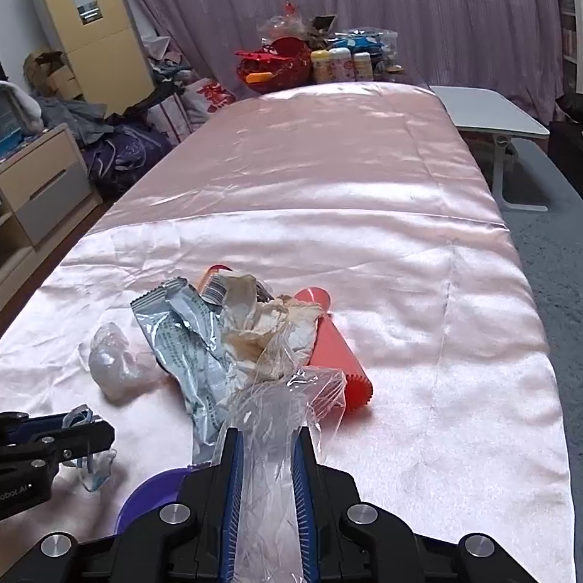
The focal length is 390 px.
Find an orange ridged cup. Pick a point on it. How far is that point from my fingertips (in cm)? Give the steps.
Where the fingertips would meet: pixel (265, 453), depth ~ 12.9 cm
Orange ridged cup: pixel (332, 351), depth ~ 21.8 cm
Forward = object depth - fingertip depth = 21.8 - 12.9 = 8.9 cm
Right of the fingertips ~ 3.9 cm
Down from the fingertips ~ -3.4 cm
Straight-line distance = sqrt(forward**2 + right**2 + down**2) = sqrt(8.9**2 + 3.9**2 + (-3.4)**2) = 10.3 cm
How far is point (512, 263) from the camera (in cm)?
26.6
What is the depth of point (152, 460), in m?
0.232
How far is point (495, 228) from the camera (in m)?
0.302
